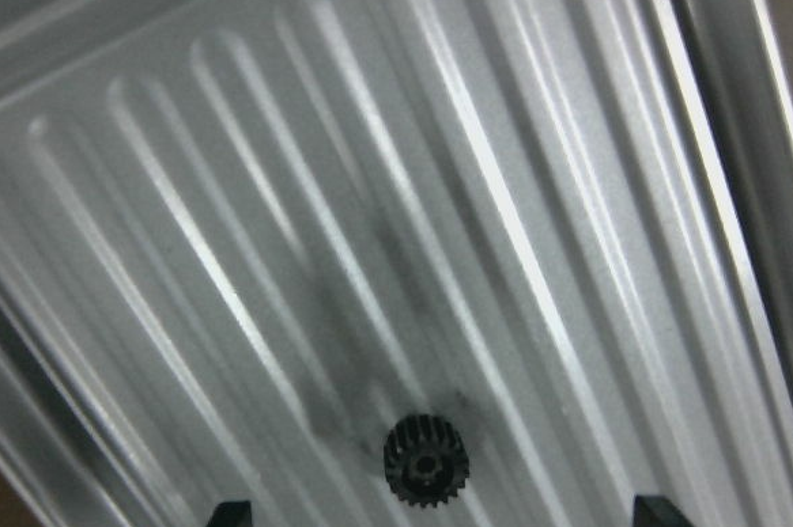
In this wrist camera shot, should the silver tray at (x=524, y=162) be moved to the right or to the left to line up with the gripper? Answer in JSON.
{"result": "left"}
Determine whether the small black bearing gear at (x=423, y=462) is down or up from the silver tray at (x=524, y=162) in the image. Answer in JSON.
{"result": "down"}
